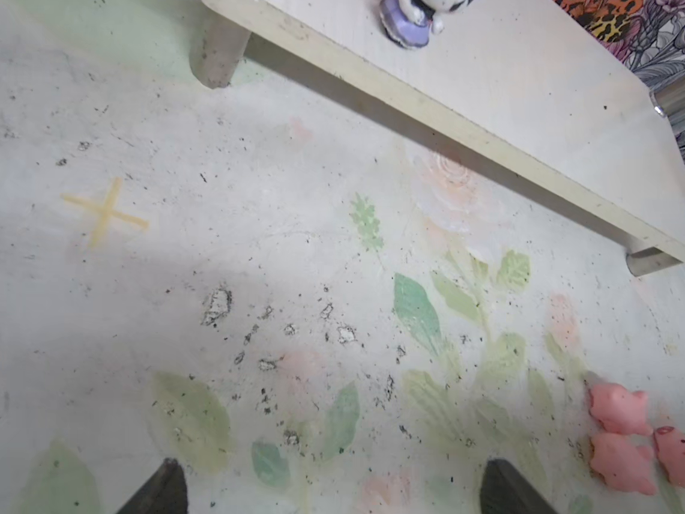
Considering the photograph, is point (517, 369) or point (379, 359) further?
point (517, 369)

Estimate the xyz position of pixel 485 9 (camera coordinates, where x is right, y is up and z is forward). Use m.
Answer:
(0.101, 0.163, 0.285)

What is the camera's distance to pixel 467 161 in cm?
33.3

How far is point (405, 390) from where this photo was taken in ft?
0.745

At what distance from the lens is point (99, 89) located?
185 millimetres

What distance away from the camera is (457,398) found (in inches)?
9.69

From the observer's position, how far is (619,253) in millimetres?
437

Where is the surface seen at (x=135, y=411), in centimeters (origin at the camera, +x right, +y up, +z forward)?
(-7.9, -5.5, 15.4)

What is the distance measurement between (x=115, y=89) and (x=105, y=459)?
5.91 inches

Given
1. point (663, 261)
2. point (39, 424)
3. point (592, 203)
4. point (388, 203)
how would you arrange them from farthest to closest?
point (663, 261), point (592, 203), point (388, 203), point (39, 424)

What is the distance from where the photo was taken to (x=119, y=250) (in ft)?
0.554

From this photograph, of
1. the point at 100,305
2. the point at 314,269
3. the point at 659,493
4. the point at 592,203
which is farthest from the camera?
the point at 659,493

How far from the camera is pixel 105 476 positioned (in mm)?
143

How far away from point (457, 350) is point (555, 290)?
0.461 ft

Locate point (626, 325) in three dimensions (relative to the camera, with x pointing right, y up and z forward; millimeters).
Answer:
(275, -62, 394)

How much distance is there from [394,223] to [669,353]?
1.218 ft

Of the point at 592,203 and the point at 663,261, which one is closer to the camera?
the point at 592,203

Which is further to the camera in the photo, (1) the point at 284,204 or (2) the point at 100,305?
(1) the point at 284,204

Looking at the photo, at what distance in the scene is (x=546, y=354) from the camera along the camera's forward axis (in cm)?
31.0

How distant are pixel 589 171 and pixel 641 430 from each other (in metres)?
0.185

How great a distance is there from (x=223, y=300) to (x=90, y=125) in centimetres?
9.3

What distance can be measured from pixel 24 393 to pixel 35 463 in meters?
0.022

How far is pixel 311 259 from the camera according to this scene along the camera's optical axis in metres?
0.220
